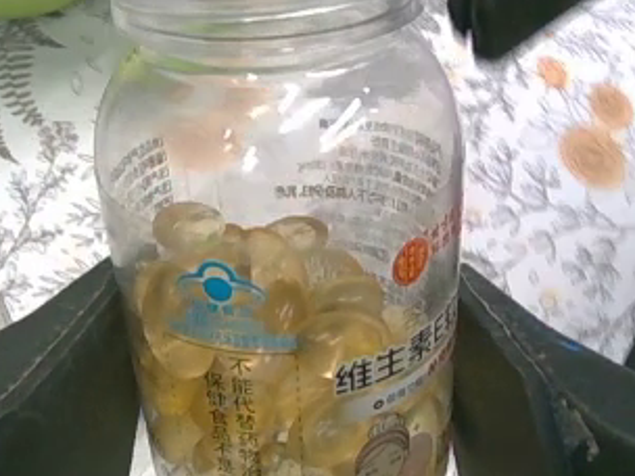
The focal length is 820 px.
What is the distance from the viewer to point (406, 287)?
0.340ft

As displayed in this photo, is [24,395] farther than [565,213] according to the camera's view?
No

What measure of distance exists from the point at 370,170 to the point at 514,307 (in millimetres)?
35

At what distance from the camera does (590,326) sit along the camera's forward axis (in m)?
0.405

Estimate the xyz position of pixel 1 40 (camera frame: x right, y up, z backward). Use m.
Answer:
(-0.151, 0.094, -0.382)

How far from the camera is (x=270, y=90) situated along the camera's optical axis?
0.090m

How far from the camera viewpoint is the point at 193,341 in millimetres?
104

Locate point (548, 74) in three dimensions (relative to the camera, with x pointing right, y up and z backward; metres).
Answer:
(0.133, 0.094, -0.467)

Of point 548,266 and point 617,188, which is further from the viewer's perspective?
point 617,188

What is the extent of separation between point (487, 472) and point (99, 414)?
5.3cm

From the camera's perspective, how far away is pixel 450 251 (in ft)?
0.359

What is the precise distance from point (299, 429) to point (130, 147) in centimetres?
4.2

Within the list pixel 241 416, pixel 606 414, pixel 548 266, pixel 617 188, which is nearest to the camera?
pixel 606 414

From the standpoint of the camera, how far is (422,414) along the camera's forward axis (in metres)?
0.116

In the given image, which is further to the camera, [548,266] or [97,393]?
[548,266]

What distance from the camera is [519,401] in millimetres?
94

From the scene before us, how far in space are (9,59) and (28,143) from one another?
1.83 inches

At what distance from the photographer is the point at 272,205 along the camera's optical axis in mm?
94

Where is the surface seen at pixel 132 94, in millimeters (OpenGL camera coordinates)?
(-22, 17, -97)

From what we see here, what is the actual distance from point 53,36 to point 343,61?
337 millimetres

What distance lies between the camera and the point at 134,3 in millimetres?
89

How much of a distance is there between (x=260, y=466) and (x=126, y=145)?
4.6 cm

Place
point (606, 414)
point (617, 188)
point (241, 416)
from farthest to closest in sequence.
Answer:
1. point (617, 188)
2. point (241, 416)
3. point (606, 414)
